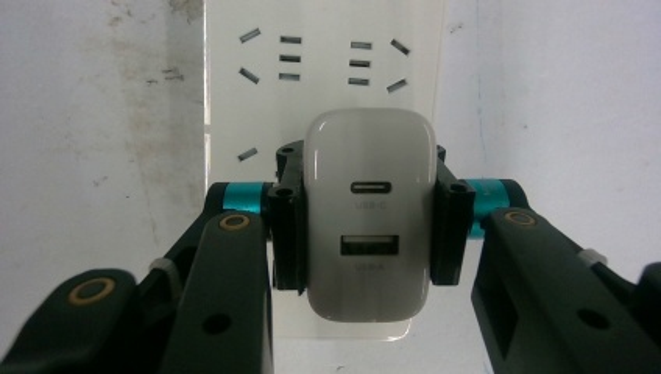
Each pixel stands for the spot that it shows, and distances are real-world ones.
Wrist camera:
Please compute the straight-line distance between point x=161, y=197 and point x=44, y=175.
0.052 meters
Can you tell me whether point x=649, y=203 or point x=359, y=284 is closer to the camera?
Point x=359, y=284
how far away is point x=113, y=92 from point x=102, y=66
0.012 meters
How far off is point x=161, y=197 from whoever took this picture?
0.157 meters
What's the depth to point x=102, y=66?
0.145 meters
Looking at this photo, what's the depth of point x=543, y=72?
0.157 meters
Estimate how far from the lens point x=44, y=175 is.
0.152 meters
Is point x=113, y=92 nearer than 0.19 meters to the camera or not? Return a boolean.
True
